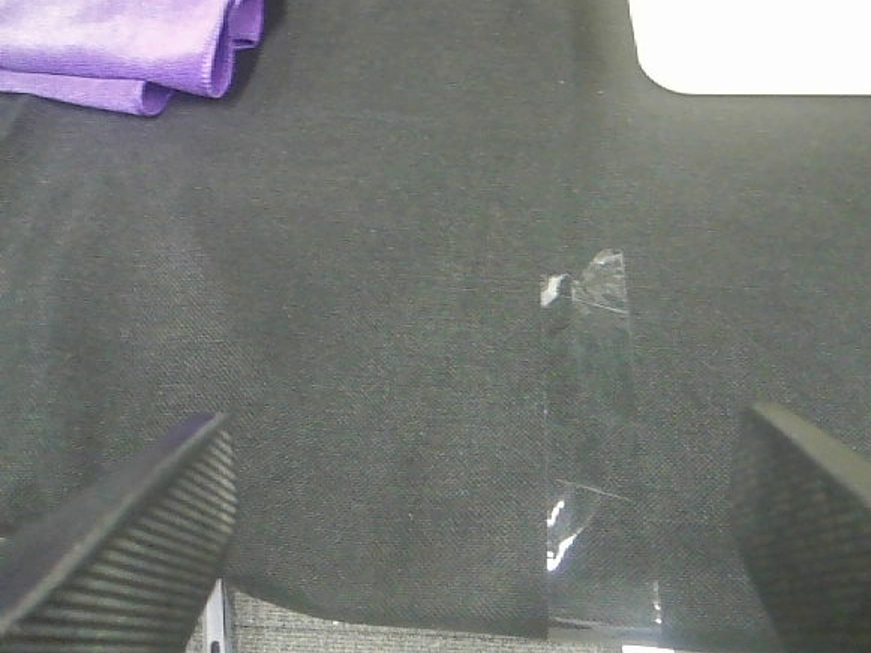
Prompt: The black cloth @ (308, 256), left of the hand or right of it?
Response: left

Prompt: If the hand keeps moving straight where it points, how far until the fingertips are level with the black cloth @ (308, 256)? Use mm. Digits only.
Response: 268

